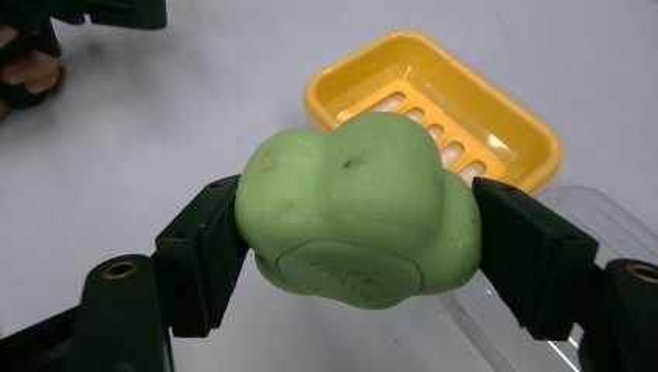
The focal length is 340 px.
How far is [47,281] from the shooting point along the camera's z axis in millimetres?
186

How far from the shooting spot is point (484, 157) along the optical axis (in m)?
0.201

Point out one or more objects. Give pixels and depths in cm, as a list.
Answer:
- green soap (360,210): 6.6 cm

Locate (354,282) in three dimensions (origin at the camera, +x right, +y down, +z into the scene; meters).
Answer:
(0.006, 0.023, 0.081)

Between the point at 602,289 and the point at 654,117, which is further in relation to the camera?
the point at 654,117

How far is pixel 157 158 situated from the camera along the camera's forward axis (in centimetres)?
22.2

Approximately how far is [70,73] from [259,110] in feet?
0.527

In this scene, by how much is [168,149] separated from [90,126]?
0.214 feet

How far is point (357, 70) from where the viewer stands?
21.6cm

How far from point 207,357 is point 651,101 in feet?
1.042

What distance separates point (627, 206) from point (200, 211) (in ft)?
0.759

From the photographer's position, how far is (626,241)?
18.2cm

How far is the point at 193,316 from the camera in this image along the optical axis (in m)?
0.070

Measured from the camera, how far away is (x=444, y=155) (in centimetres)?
20.6

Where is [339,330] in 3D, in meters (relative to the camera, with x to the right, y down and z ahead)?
(0.005, 0.073, 0.168)

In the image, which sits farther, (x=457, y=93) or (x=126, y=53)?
(x=126, y=53)

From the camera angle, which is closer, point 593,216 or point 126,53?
point 593,216

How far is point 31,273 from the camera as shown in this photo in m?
0.188
